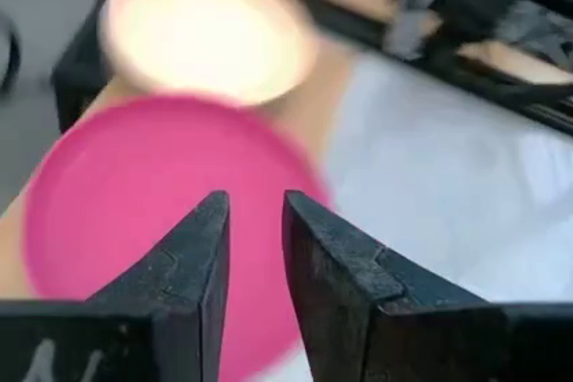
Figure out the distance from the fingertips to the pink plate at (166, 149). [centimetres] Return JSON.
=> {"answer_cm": 20.0}
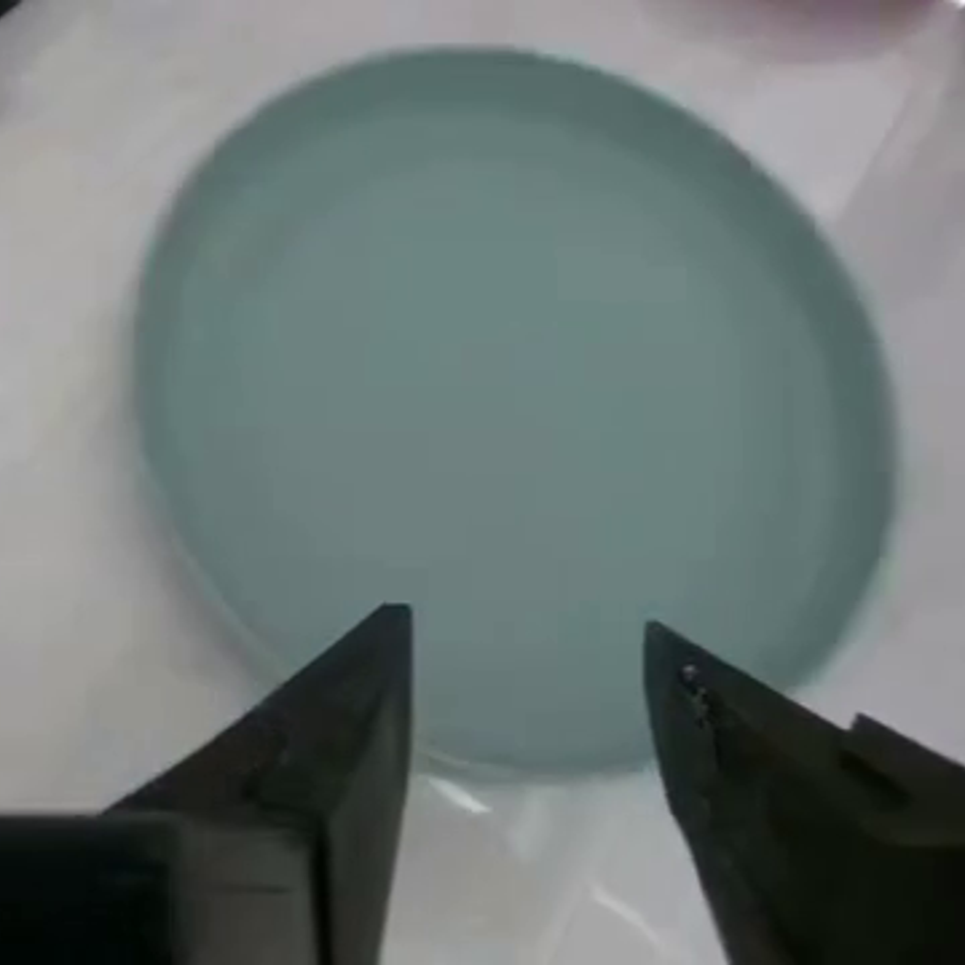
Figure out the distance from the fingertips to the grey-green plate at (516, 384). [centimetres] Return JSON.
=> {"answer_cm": 12.2}
